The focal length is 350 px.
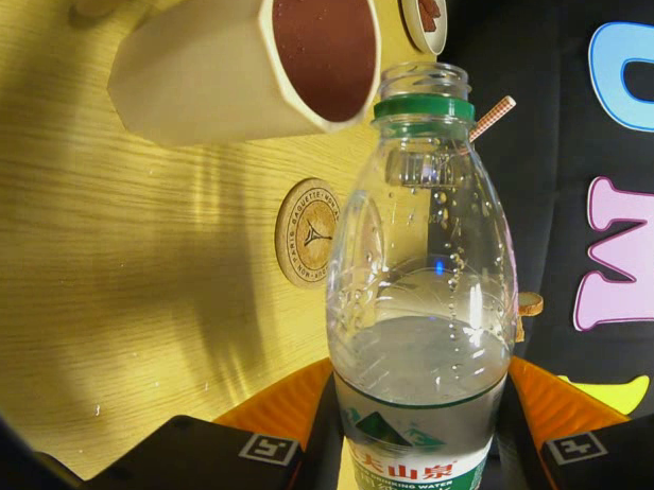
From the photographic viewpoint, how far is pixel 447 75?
8.9cm

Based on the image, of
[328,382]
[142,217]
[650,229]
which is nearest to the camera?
[328,382]

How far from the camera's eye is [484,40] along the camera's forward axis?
0.569 metres

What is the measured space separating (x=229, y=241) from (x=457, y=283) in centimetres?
17.7

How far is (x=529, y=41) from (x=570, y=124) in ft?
0.768

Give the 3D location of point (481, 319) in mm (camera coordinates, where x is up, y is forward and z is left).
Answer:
(-25, 89, -42)

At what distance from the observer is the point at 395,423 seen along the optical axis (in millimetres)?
96

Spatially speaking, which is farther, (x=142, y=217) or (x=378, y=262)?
(x=142, y=217)

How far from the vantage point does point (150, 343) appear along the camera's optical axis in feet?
0.572

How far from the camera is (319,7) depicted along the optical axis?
126mm

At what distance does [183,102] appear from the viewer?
114mm

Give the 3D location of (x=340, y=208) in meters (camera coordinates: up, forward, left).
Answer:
(0.041, 0.341, -0.012)

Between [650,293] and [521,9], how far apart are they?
795mm

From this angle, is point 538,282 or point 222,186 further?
point 538,282

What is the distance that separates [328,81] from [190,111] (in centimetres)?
6.9

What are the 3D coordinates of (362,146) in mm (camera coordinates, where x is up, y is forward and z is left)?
(129, 387, -38)

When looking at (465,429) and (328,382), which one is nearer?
(465,429)

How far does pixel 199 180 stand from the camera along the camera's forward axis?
213 millimetres

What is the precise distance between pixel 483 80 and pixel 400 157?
2.238 ft

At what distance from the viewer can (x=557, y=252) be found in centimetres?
58.6

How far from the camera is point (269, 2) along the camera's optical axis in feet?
0.224

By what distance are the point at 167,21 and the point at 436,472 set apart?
210 mm

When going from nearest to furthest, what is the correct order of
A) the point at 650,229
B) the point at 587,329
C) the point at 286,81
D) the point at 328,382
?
the point at 286,81, the point at 328,382, the point at 650,229, the point at 587,329
